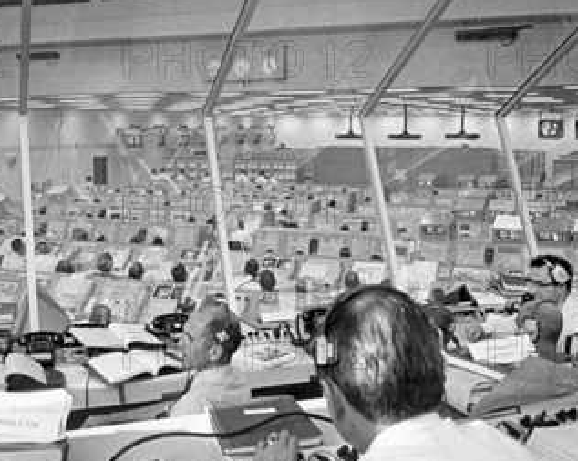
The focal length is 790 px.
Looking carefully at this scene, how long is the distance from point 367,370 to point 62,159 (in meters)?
3.88

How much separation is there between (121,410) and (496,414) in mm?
1774

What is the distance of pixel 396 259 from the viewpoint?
5130 mm

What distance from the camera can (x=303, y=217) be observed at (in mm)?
5258

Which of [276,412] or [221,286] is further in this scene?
[221,286]

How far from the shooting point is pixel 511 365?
267 cm

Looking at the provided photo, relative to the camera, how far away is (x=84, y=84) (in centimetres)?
457

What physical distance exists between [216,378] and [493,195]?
353 centimetres

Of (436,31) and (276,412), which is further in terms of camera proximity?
(436,31)

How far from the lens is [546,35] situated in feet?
16.4

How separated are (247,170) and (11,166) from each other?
145 cm

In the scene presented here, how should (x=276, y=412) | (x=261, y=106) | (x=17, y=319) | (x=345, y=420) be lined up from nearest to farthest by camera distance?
1. (x=345, y=420)
2. (x=276, y=412)
3. (x=17, y=319)
4. (x=261, y=106)

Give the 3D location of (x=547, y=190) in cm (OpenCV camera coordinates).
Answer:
(191, -30, 579)

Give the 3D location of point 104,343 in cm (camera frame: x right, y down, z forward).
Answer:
(-84, 51, 367)

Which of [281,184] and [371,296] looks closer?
[371,296]

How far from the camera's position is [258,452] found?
66.6 inches

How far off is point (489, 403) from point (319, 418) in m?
0.45

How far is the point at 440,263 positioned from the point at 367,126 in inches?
41.1

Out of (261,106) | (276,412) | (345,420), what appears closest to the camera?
(345,420)

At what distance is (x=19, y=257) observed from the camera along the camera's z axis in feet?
14.9

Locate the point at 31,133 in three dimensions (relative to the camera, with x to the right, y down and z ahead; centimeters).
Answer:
(-146, -55, 448)

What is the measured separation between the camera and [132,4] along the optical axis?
4.38 m

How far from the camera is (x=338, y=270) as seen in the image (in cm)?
503
